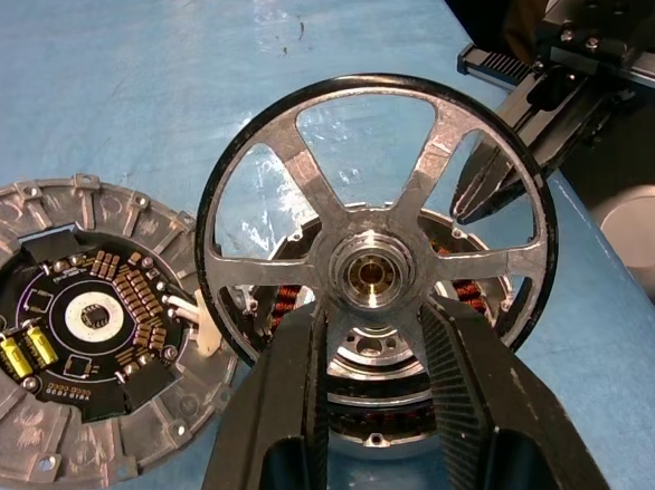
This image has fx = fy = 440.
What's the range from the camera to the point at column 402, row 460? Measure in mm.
154 mm
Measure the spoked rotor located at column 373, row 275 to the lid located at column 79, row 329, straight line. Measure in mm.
89 mm
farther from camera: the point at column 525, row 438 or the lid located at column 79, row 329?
the lid located at column 79, row 329
